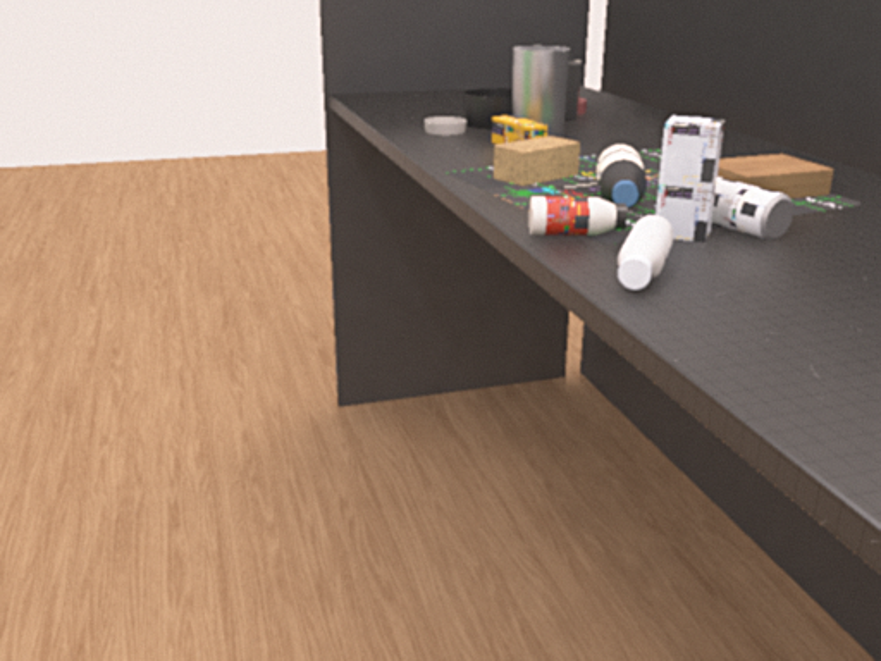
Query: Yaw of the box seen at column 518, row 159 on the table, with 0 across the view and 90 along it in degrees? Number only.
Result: 39
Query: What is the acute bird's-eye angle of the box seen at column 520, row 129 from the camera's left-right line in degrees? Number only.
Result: 62
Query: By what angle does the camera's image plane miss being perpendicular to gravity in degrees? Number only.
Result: 67
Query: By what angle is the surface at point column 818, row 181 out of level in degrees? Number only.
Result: 90
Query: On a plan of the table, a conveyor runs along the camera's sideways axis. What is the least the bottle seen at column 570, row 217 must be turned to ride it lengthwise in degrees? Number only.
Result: 0
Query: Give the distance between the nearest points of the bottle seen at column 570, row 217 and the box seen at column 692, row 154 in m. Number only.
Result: 0.033
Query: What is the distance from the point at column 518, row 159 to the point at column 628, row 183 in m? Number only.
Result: 0.210
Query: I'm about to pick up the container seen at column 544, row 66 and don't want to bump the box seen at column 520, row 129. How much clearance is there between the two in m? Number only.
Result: 0.029
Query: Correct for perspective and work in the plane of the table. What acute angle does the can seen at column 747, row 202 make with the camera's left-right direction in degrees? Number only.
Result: 58
